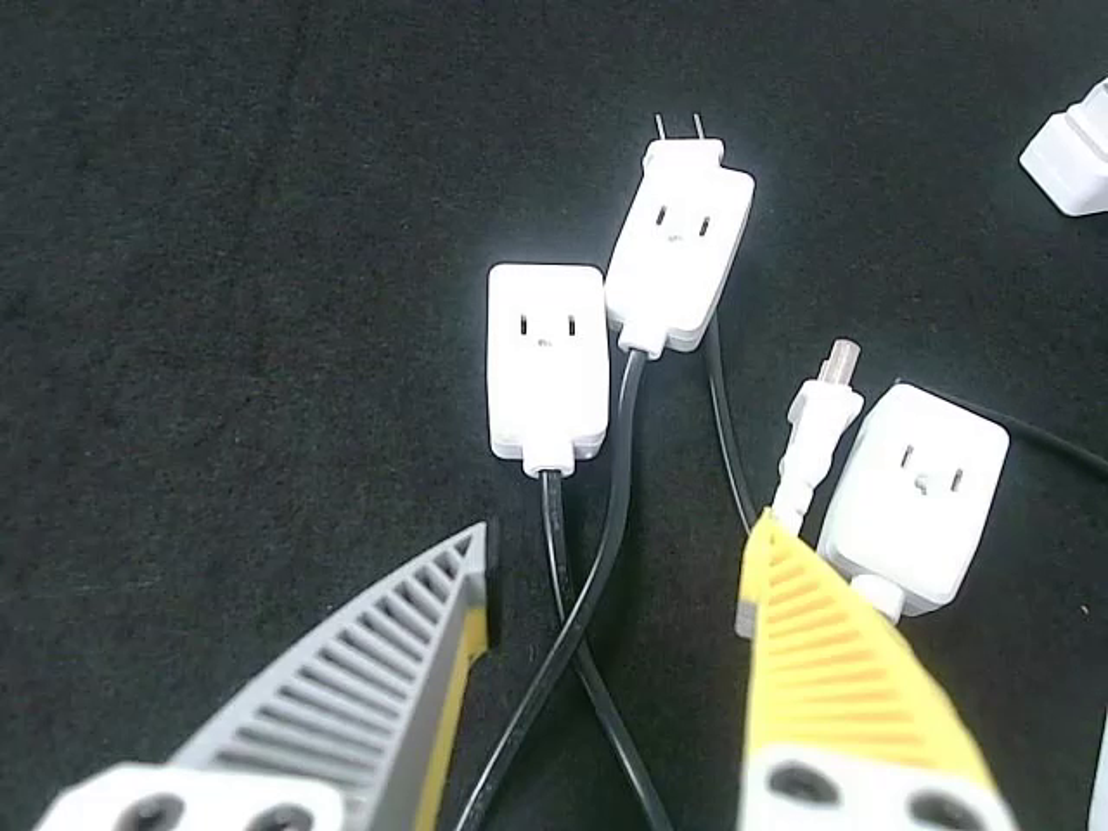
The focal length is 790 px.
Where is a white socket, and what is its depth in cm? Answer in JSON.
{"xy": [549, 360], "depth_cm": 19.0}
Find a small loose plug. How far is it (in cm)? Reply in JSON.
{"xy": [823, 407], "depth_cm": 19.0}
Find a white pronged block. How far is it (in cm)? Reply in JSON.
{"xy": [681, 241], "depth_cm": 20.6}
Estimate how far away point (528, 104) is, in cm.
25.9
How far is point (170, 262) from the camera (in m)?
0.219
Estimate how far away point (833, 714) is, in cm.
9.4
